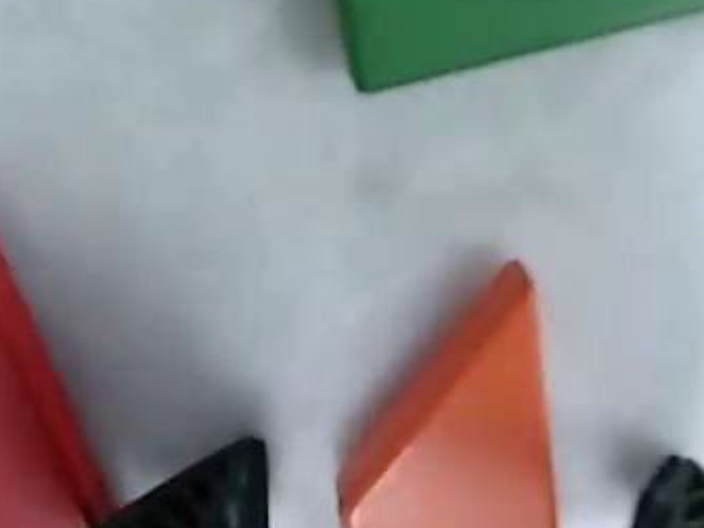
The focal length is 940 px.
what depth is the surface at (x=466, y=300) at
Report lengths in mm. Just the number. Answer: 109
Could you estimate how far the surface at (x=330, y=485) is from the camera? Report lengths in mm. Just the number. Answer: 116
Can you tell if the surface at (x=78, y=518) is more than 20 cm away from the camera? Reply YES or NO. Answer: NO
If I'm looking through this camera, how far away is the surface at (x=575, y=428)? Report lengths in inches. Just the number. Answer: 4.6
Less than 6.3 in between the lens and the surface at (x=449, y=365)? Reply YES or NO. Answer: YES
